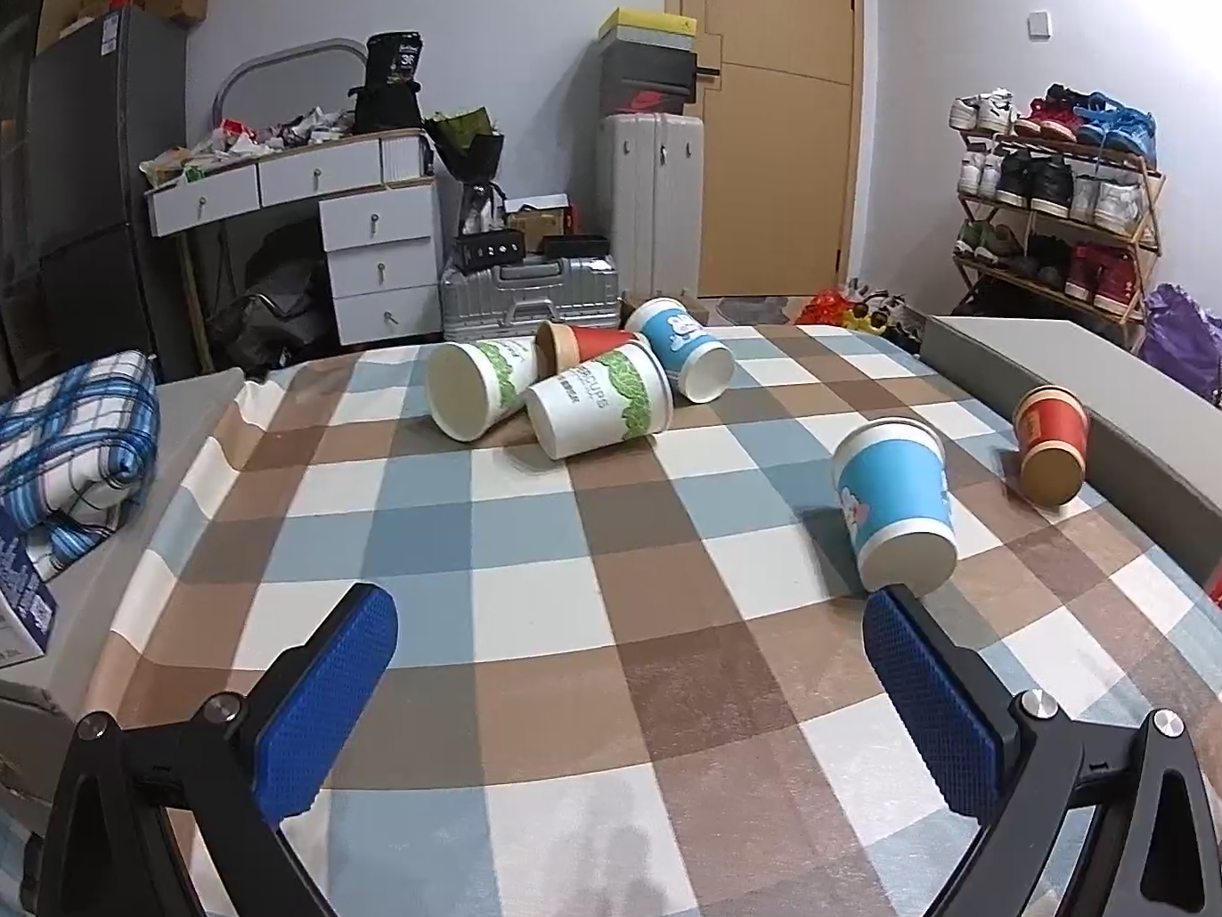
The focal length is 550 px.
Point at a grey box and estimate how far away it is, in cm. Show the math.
Position in the image: (503, 301)
Opposite edges: (441, 304), (619, 287)
Size in the image = sqrt((619 - 441)**2 + (304 - 287)**2) = 179 px
True size ~ 47.8 cm
Depth = focal length * true size / size in the image = 550 * 47.8 / 179 = 146.9 cm
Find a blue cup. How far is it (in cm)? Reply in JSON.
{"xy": [889, 470], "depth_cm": 26.7}
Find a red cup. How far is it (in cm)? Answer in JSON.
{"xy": [1053, 422], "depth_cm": 32.6}
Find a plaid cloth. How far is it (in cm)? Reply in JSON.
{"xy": [631, 720], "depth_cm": 20.4}
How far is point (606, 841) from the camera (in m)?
0.156
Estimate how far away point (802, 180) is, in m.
2.124
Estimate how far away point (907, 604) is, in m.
0.096
